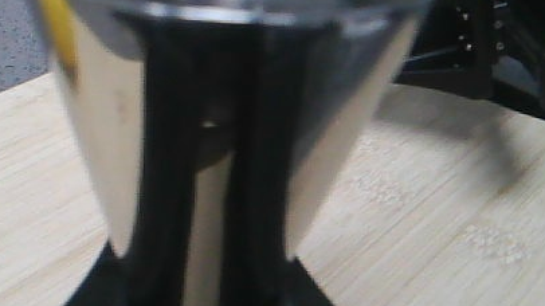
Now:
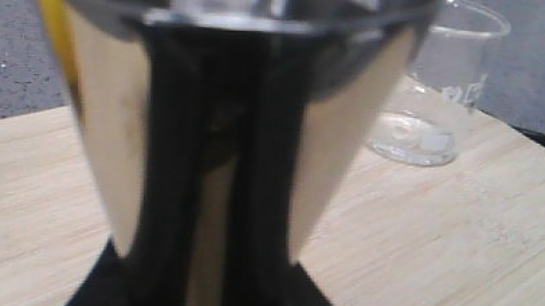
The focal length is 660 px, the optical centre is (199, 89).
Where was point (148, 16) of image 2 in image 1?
moved
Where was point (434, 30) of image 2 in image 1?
out of view
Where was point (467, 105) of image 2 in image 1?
hidden
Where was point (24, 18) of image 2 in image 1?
out of view
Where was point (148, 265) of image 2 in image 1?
on the gripper
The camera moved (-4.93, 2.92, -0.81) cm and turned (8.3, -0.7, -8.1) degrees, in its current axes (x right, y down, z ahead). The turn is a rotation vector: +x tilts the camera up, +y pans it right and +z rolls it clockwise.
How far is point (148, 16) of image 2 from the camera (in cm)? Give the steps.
Match in image 1: it moved, so can't triangulate
Depth ≈ 5.4 cm
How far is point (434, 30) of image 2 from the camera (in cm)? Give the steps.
Match in image 1: out of view, so can't triangulate
Depth ≈ 26.2 cm
